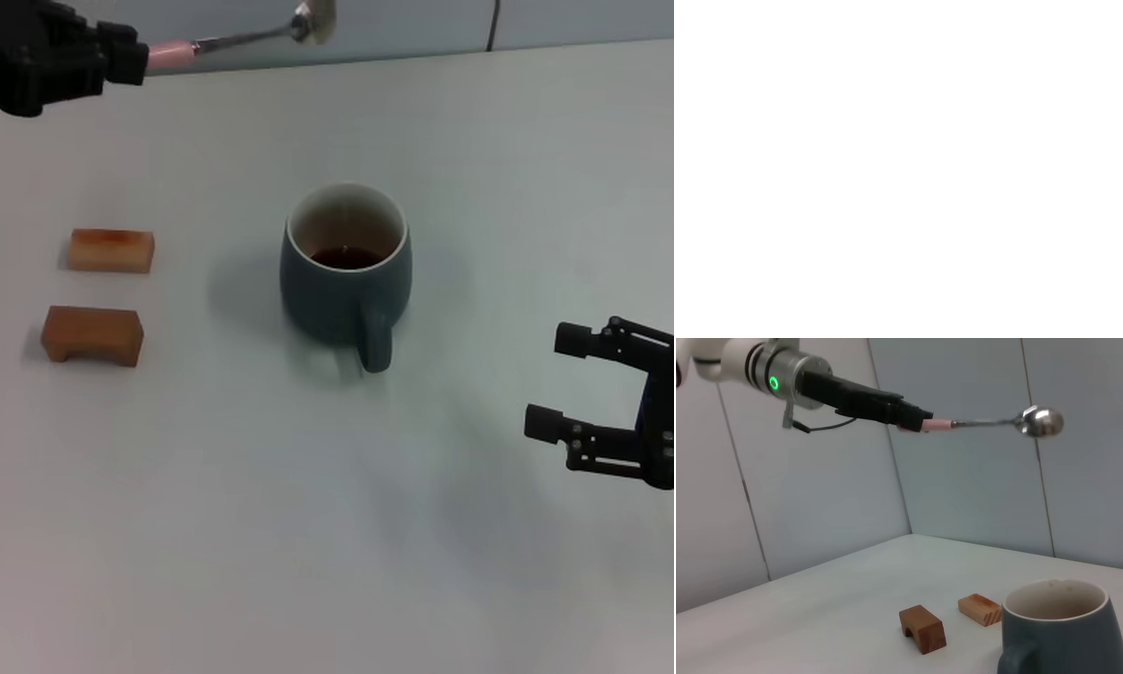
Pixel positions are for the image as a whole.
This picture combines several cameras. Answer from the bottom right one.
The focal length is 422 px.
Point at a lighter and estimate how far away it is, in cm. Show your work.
Location: (980, 608)
Edge pixels: (974, 620), (986, 597)
Apparent size = sqrt((986 - 974)^2 + (620 - 597)^2) = 26 px
Physical size ≈ 3.3 cm
Distance = focal length * physical size / apparent size = 422 * 3.3 / 26 = 53.6 cm
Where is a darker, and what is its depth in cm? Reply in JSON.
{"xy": [923, 626], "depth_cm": 45.2}
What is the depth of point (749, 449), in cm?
84.7
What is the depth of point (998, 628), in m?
0.478
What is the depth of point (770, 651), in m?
0.535
